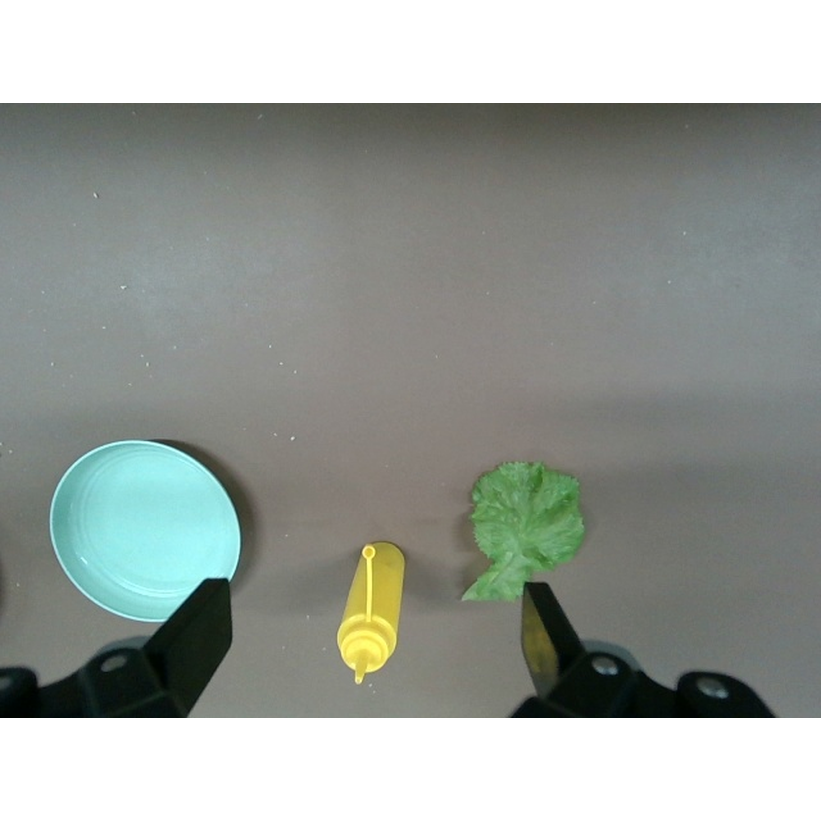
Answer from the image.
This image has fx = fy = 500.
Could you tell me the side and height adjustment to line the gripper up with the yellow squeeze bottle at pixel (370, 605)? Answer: left by 0.9 inches and down by 4.7 inches
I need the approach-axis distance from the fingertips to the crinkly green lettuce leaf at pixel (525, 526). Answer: 13.0 inches
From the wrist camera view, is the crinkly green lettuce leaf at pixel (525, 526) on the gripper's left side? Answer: no
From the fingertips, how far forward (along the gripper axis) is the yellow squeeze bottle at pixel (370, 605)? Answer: 8.6 inches
